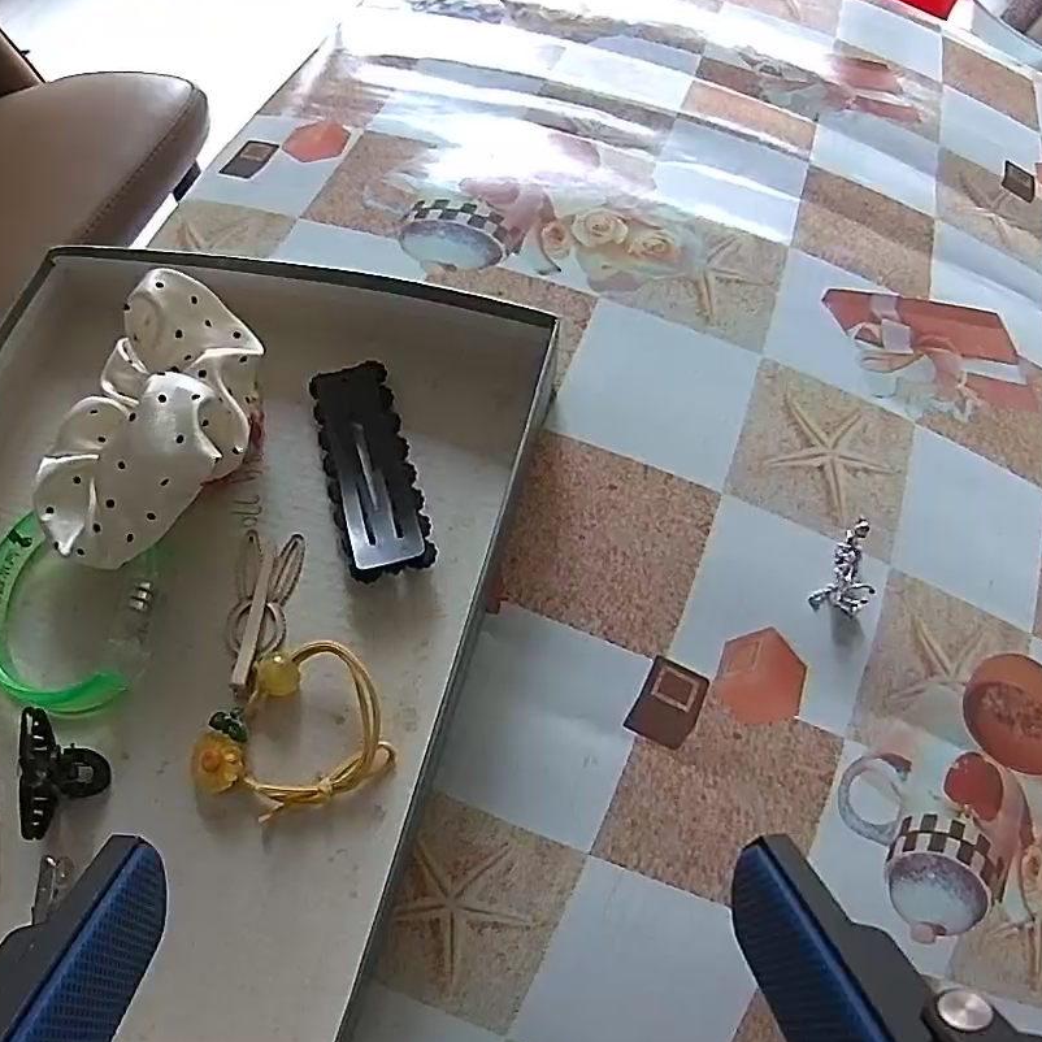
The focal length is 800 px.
Input: Does nudging the black scalloped rectangular clip on its right side, as the camera sees it, move it farther or closer, relative to the small yellow flower at pixel (x=217, y=758)?
A: farther B: closer
Output: B
Input: Suppose the small yellow flower at pixel (x=217, y=758) stays put and the black scalloped rectangular clip gets nudged toward it. Seen from the camera, does the black scalloped rectangular clip slide right or left?
A: left B: right
Output: A
